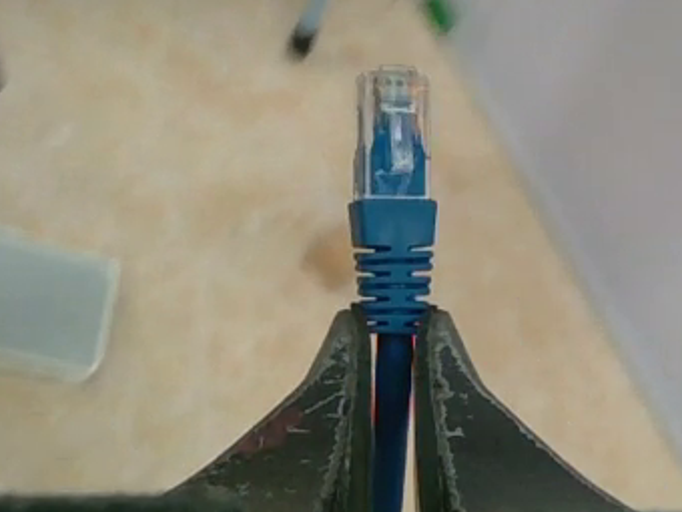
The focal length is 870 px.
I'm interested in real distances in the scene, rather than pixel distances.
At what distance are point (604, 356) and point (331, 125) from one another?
1.008ft

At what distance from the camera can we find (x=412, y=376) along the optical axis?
0.111 meters

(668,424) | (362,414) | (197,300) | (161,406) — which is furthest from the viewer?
(668,424)

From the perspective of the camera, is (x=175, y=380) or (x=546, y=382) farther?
(x=546, y=382)

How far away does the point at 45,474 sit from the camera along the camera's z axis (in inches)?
18.23

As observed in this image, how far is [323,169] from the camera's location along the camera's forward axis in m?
0.659

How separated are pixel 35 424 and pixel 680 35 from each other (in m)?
0.546

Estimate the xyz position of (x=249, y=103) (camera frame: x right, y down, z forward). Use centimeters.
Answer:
(-6.6, -11.3, 64.8)

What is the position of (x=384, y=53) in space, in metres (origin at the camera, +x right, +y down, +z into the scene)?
(0.039, -0.179, 0.759)

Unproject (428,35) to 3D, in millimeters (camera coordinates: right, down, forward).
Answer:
(83, -208, 805)

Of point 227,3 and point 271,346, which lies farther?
point 227,3

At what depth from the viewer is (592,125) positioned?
75.2 cm

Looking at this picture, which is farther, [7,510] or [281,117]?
[281,117]

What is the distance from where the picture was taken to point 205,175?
0.598 metres

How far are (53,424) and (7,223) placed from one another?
0.118 metres

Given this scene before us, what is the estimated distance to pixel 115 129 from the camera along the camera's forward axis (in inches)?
22.67

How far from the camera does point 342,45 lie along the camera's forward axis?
73.3 cm

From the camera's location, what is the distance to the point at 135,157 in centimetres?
57.4

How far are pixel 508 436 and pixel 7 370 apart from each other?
0.431 metres

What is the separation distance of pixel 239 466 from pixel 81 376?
17.01 inches

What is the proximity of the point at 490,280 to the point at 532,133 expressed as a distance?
0.175m

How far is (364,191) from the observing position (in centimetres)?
14.0

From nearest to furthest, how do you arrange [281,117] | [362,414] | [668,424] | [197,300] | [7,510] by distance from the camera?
[7,510], [362,414], [197,300], [281,117], [668,424]
